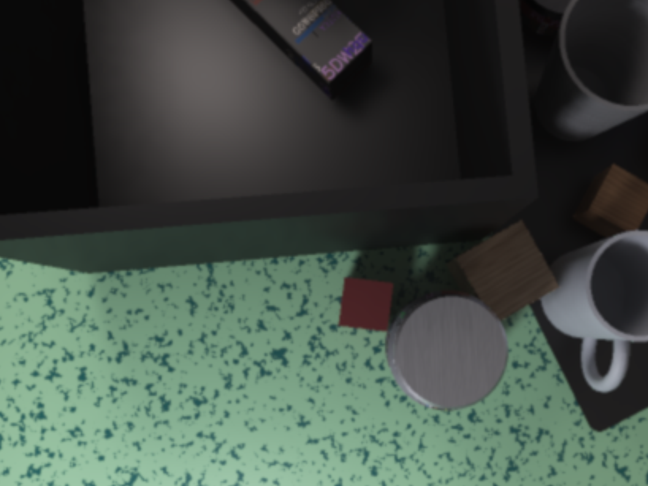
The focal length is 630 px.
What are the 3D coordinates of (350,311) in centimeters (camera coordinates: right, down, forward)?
(2.1, 4.9, 45.7)

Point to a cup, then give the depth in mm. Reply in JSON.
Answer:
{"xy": [615, 56], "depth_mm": 463}

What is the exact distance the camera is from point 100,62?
1.724 feet

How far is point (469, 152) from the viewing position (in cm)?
44.4

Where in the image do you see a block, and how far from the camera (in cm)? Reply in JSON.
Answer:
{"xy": [615, 203], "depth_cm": 44.6}

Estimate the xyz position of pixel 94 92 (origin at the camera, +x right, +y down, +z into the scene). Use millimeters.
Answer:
(-169, -112, 523)

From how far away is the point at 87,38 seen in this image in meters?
0.528

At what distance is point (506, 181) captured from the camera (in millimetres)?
323

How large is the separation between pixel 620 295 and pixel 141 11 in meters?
0.431

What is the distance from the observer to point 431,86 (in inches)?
19.86

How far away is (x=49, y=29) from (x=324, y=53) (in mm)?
181

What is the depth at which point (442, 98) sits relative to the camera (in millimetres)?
503

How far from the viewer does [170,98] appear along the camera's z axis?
1.699 feet

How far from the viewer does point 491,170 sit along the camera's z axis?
374 mm

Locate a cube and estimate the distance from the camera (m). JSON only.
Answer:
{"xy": [365, 304], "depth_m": 0.457}
